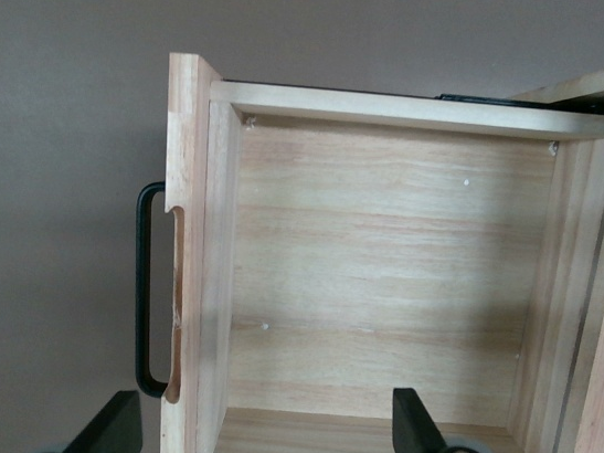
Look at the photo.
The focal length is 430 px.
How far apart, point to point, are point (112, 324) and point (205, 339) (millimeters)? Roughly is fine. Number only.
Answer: 365
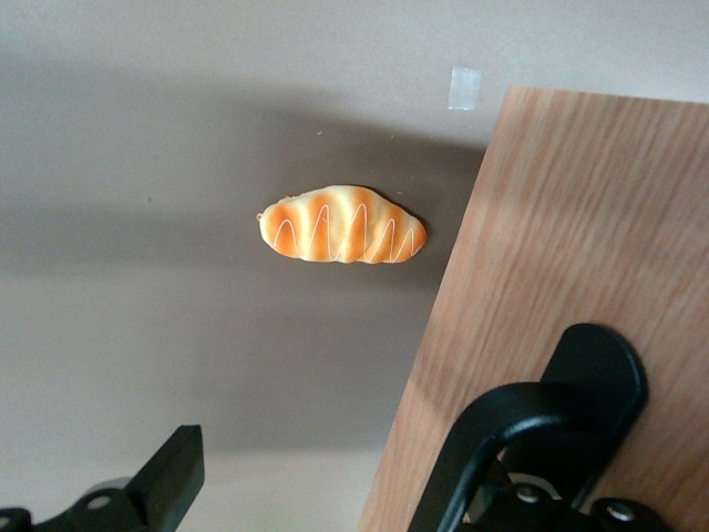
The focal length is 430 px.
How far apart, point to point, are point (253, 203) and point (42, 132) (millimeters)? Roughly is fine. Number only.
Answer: 145
